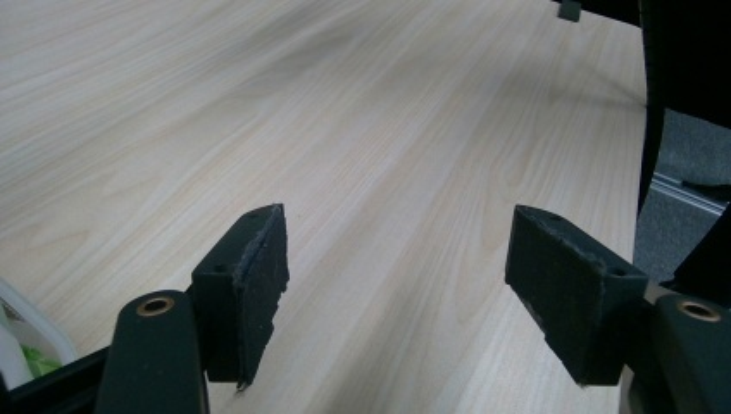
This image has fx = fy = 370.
Input: Is the surface at (42, 102) located more distant from the camera compared to the surface at (297, 356)? Return JSON.
Output: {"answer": true}
Input: closest to cam between the surface at (164, 56) and the surface at (469, 261)? Return JSON.
Output: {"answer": "surface at (469, 261)"}
Input: Tell me the distance from the viewpoint to the surface at (140, 273). Measure in cm. Return JSON.
Output: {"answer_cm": 16.3}
